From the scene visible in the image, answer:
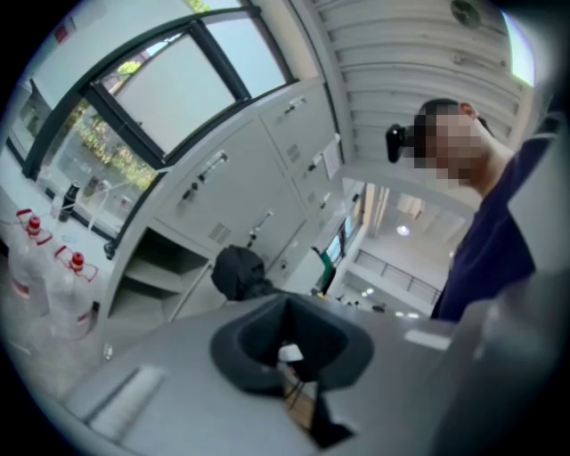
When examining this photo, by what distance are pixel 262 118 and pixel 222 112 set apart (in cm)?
72.3

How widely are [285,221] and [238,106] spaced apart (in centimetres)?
98.1

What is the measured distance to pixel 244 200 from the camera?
463 millimetres

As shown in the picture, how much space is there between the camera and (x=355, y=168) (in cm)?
162.8

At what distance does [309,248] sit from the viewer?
0.98m

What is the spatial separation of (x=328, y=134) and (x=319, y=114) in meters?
0.13

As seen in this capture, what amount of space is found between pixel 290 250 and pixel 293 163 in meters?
0.48

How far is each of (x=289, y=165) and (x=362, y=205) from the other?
5.06 meters

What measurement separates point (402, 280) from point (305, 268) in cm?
631.7

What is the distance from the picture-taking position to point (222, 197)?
0.40m

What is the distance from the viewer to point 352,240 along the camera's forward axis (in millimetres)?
5503

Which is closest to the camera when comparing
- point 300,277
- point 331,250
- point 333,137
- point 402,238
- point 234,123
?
point 234,123

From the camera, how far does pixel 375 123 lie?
3.790 feet

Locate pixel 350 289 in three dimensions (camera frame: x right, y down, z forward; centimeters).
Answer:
(315.1, 306.3, 589.4)

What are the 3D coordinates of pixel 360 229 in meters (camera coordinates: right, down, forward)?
(3.319, 0.076, 5.588)

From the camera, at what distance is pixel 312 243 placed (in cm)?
98.4

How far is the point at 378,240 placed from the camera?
5.62 meters

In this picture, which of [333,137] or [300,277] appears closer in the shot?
[333,137]

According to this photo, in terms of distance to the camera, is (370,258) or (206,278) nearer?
(206,278)

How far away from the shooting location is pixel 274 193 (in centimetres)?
55.1

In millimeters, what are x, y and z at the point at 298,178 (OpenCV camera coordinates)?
(60, -234, 616)

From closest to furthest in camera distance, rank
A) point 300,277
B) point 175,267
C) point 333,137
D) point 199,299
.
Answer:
1. point 199,299
2. point 175,267
3. point 333,137
4. point 300,277

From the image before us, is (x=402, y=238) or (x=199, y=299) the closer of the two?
(x=199, y=299)
